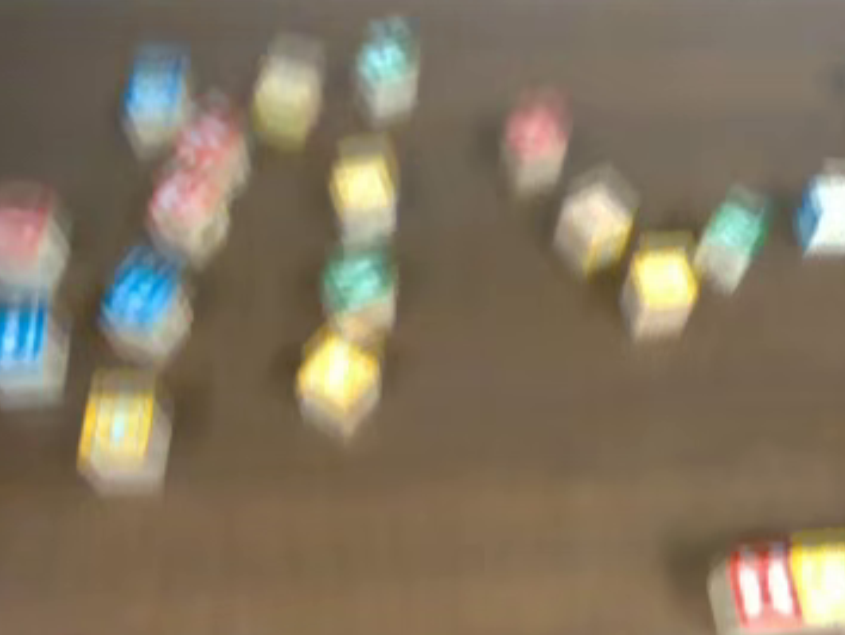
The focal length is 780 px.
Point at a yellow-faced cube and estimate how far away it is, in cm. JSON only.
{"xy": [335, 383], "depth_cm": 38.2}
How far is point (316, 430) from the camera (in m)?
0.403
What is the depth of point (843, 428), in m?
0.427
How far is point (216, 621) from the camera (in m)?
0.354
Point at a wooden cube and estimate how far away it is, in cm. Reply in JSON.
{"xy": [600, 204], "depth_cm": 45.1}
